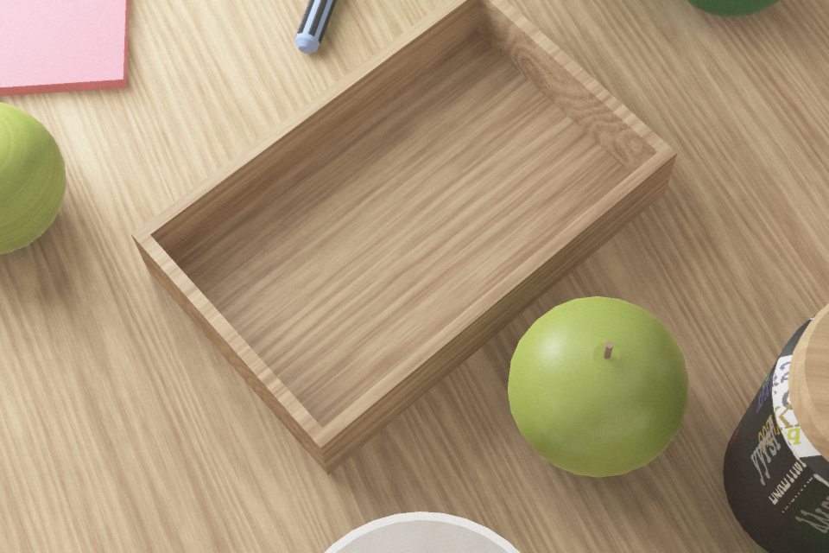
What is the depth value of the tray seen at (403, 219) in mm? -> 554 millimetres
The point at (189, 250) is how far from the camera in mm? -> 550 millimetres
What depth would a depth sensor at the camera report for the point at (429, 378) in mm? -> 514 millimetres
